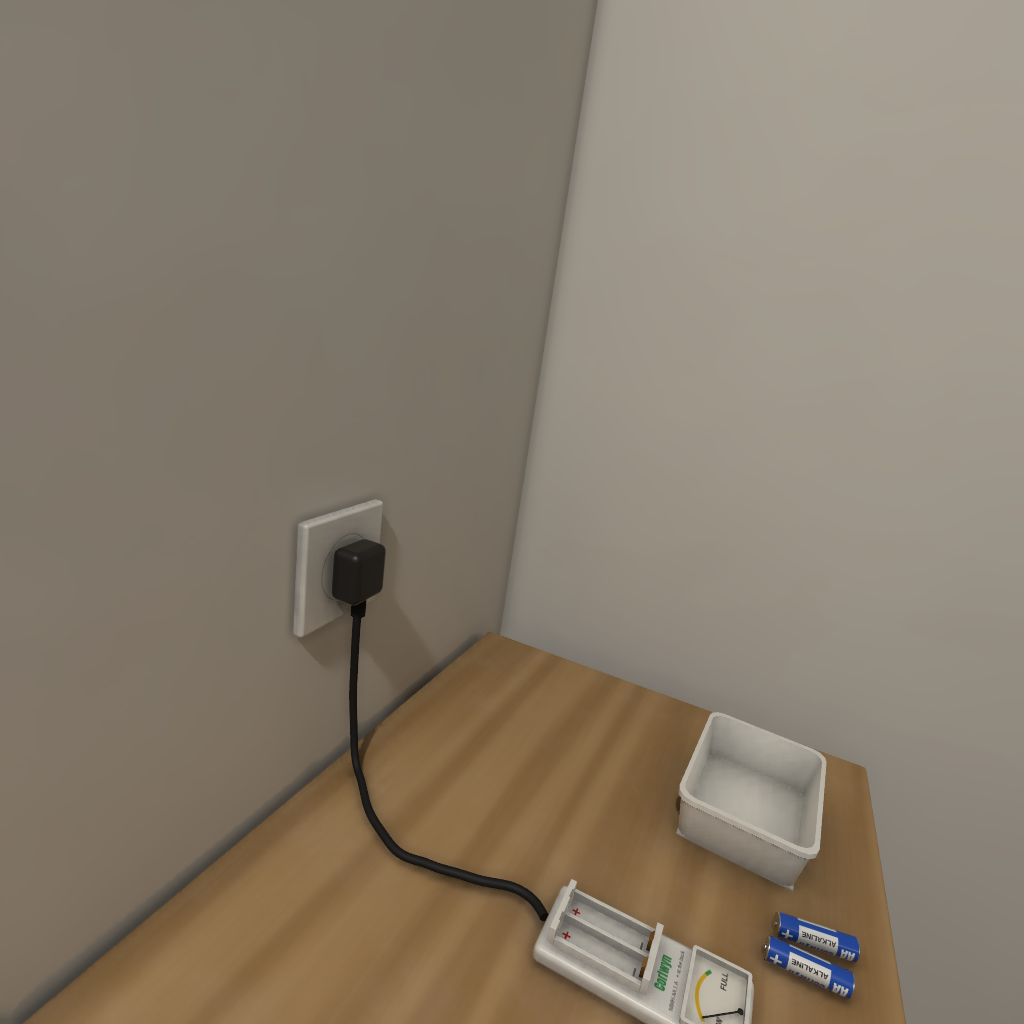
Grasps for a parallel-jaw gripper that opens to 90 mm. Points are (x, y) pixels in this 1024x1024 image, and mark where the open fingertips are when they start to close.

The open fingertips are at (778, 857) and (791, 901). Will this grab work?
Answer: Yes

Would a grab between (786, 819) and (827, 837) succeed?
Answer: Yes

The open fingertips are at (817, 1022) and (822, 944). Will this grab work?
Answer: No

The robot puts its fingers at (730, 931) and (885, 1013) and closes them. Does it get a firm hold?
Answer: Yes

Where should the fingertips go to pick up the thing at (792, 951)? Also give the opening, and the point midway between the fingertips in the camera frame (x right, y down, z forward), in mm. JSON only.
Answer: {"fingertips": [[750, 950], [860, 995]], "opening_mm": 63, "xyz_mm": [179, 283, 375]}

